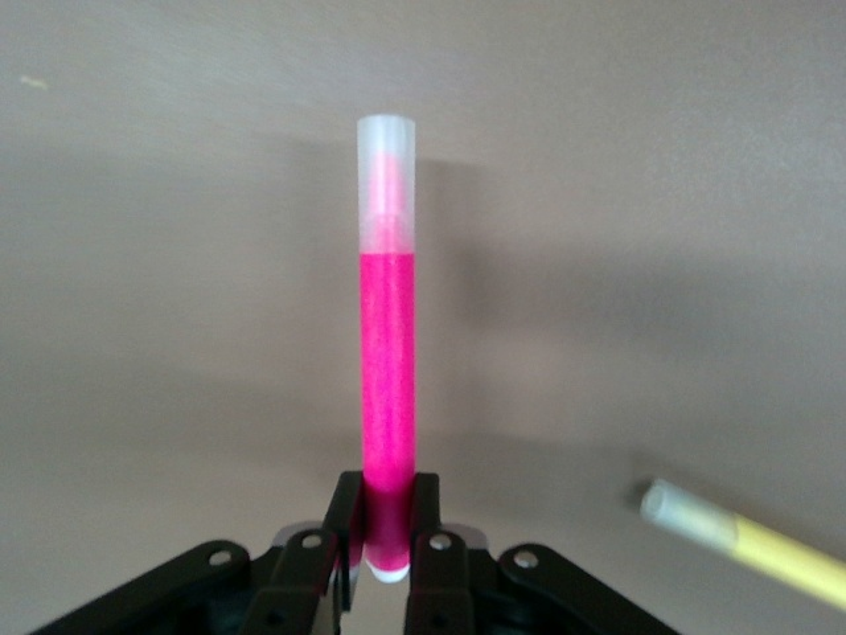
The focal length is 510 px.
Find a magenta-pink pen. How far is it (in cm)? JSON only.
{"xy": [386, 135], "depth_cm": 13.4}
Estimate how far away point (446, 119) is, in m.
0.179
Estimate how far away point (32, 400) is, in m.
0.213
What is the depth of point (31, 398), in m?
0.213
